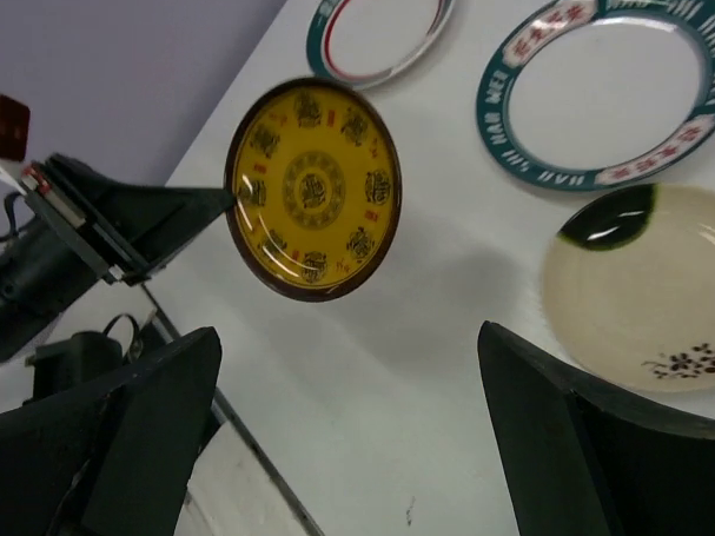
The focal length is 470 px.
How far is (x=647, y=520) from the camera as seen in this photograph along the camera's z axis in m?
0.06

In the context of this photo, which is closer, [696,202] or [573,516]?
[573,516]

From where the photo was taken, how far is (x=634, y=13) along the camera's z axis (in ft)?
1.28

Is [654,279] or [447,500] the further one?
[447,500]

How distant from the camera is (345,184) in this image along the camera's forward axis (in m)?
0.32

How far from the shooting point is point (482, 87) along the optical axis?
43.2 cm

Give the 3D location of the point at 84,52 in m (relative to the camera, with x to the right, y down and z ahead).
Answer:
(-0.337, -0.266, 0.576)

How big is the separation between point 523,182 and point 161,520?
37.9cm

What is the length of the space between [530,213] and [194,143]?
0.51 metres

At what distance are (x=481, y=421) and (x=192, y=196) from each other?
10.99 inches

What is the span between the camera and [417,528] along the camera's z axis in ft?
1.20

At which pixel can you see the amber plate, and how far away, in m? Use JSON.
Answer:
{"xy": [313, 190], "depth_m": 0.335}

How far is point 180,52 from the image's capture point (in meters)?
0.65

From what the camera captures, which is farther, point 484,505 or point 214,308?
point 214,308

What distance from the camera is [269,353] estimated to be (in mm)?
500

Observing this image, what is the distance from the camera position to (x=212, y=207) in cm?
34.2

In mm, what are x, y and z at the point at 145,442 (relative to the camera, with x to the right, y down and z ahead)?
(-45, 37, 99)

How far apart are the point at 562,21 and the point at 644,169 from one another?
0.565 feet
